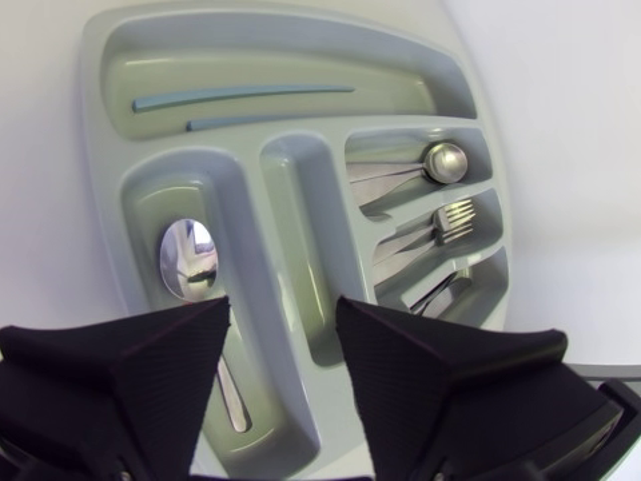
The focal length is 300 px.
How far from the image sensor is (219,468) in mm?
122

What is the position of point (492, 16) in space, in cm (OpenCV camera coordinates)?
(36.2, -43.3, 41.0)

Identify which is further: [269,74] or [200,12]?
[269,74]

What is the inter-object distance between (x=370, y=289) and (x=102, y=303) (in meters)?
0.146

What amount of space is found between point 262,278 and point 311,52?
6.90 inches

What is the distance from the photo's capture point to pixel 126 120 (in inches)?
5.08

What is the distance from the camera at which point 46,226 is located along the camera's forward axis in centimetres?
10.4

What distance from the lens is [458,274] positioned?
327 mm

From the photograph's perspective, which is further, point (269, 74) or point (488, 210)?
point (488, 210)

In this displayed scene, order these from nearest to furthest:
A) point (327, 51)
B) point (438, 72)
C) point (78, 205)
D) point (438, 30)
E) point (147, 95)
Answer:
point (78, 205)
point (147, 95)
point (327, 51)
point (438, 72)
point (438, 30)

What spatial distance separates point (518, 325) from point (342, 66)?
707 mm

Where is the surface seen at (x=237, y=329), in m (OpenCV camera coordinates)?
(-0.046, 0.050, 0.160)

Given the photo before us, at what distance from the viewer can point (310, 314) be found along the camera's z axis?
0.183 metres

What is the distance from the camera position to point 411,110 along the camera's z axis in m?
0.294

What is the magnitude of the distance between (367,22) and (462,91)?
0.520 feet

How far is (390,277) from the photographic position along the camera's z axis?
9.67 inches

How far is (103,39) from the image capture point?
94mm
